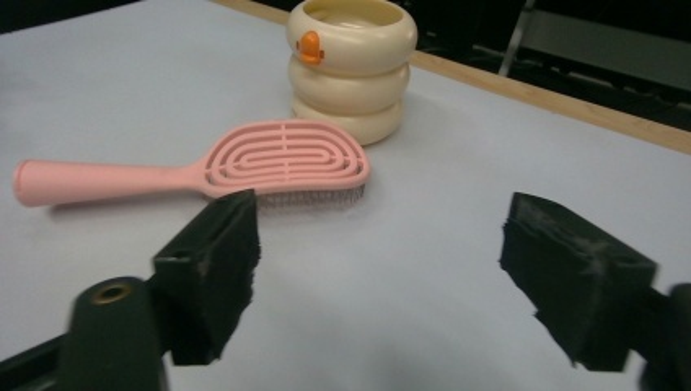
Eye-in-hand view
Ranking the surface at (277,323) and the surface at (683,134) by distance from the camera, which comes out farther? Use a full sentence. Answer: Given the surface at (277,323) and the surface at (683,134), the farther one from the lens is the surface at (683,134).
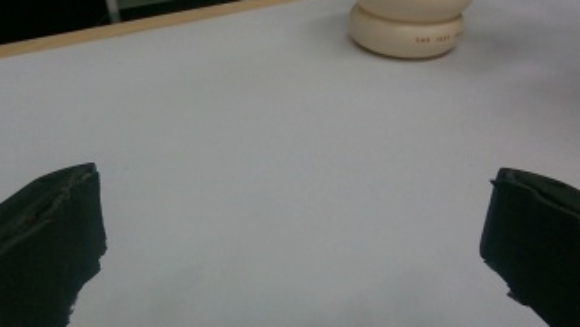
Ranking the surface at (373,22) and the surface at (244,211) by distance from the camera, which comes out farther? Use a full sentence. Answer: Given the surface at (373,22) and the surface at (244,211), the farther one from the lens is the surface at (373,22).
